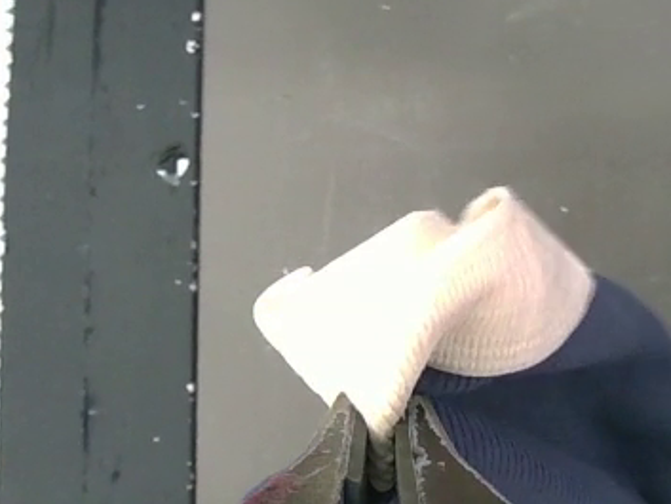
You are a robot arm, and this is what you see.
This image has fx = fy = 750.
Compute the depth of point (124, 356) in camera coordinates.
41 centimetres.
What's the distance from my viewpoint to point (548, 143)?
37 centimetres.
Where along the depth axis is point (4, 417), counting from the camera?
42 centimetres.
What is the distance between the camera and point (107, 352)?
41 centimetres.
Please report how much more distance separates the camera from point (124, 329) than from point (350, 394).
28 centimetres.
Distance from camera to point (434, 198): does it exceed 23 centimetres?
Yes.
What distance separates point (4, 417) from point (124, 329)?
8 centimetres.
